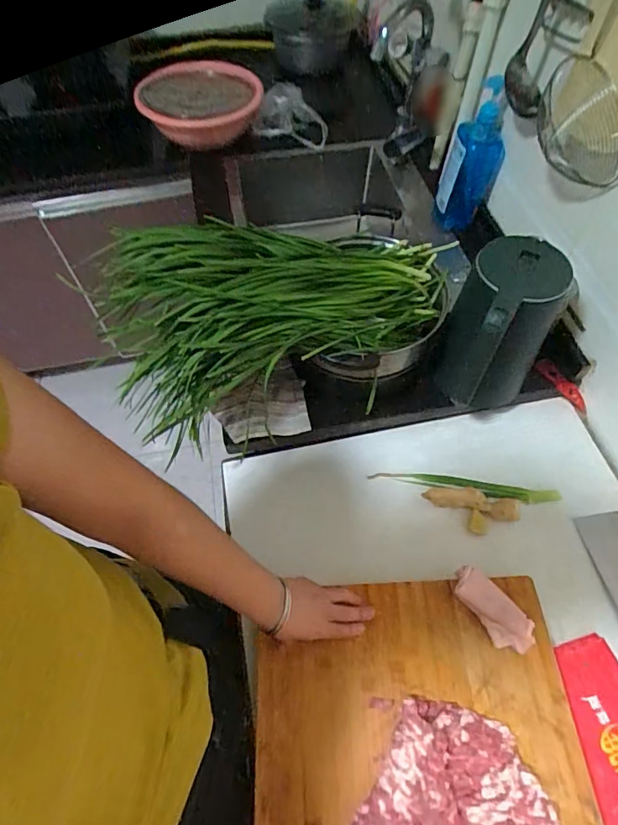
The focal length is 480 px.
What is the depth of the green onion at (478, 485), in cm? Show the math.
Edges: (374, 474), (560, 499)
Physical span ≈ 29.0 cm
Apparent span = √((560 − 374)² + (499 − 474)²) = 188 px
Depth = focal length × physical span / apparent span = 480 × 29.0 / 188 = 74.0 cm
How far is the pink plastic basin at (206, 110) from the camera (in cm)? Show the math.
Edges: (133, 99), (262, 99)
Physical span ≈ 30.9 cm
Apparent span = 262 − 133 = 129 px
Depth = focal length × physical span / apparent span = 480 × 30.9 / 129 = 115.0 cm
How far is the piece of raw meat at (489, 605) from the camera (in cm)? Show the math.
Edges: (457, 572), (531, 647)
Physical span ≈ 13.5 cm
Apparent span = √((531 − 457)² + (647 − 572)²) = 105 px
Depth = focal length × physical span / apparent span = 480 × 13.5 / 105 = 61.7 cm
